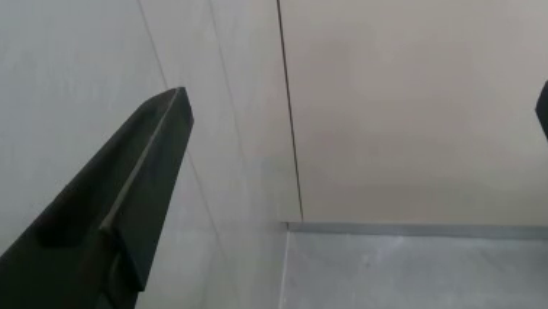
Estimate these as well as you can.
(1) Please report the distance between the lens and the spot at <303, 276>. Use millimetres.
Solution: 799 millimeters
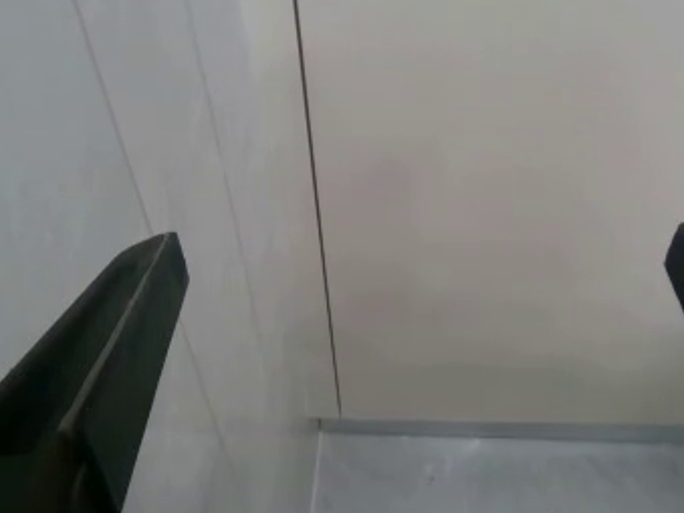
(2) Please report the distance between the lens and the spot at <513, 423>. Use millimetres.
Solution: 825 millimeters
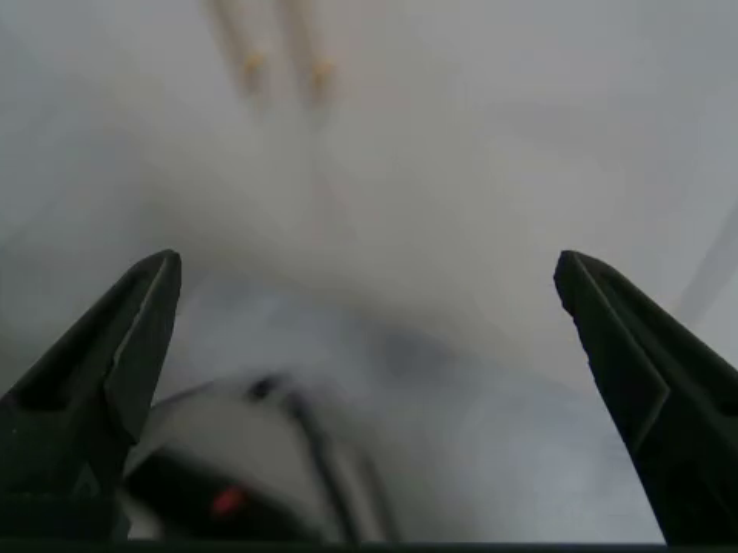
(3) Please report the distance between the lens and the spot at <706, 137>. Use millimetres.
Solution: 413 millimeters
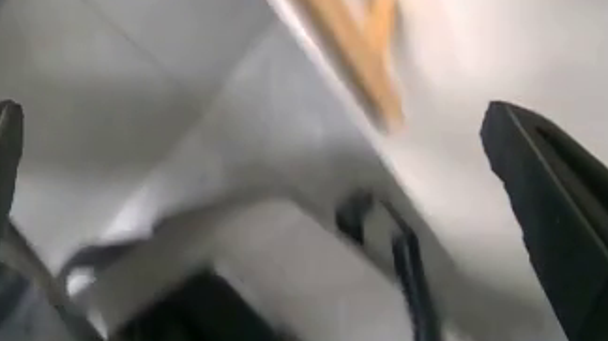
(4) Please report the distance between the lens and the spot at <212, 310>. Use millimetres.
Solution: 623 millimeters
